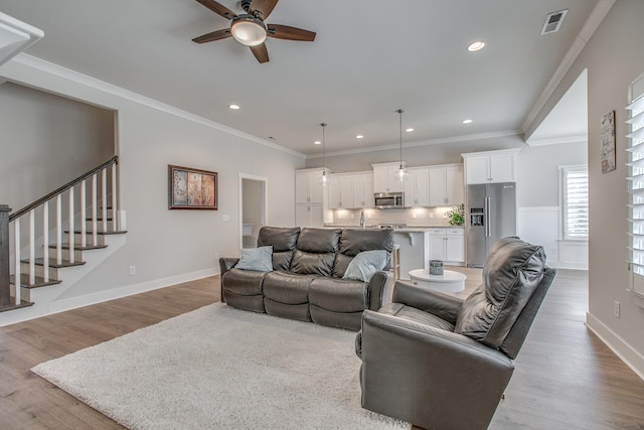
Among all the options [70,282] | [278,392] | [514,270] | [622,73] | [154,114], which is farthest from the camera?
[154,114]

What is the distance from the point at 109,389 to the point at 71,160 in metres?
4.15

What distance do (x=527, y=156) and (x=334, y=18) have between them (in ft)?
17.9

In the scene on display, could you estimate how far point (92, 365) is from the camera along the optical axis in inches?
85.5

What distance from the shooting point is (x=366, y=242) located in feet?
10.9

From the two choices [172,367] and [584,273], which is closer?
[172,367]

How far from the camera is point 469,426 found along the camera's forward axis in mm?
1399

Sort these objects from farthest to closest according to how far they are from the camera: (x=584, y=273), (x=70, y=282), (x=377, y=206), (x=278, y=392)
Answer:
1. (x=377, y=206)
2. (x=584, y=273)
3. (x=70, y=282)
4. (x=278, y=392)

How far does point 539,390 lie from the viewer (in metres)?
1.87

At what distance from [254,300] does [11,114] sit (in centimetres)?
415

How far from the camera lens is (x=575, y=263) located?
227 inches

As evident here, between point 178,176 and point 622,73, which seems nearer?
point 622,73

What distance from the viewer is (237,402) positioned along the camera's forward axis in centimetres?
175

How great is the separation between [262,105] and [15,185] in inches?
138

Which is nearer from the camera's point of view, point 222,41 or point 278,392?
point 278,392

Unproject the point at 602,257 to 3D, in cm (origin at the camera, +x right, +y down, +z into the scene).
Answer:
(245, 37, 258)

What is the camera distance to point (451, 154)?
6.75 m

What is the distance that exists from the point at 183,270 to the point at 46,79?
3.04m

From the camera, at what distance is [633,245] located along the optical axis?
204 centimetres

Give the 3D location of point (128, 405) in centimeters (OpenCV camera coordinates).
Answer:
(-113, 110, 172)

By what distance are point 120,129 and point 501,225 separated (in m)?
6.71

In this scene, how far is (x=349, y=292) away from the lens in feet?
8.99

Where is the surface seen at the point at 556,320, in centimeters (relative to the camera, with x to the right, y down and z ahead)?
(246, 111, 310)
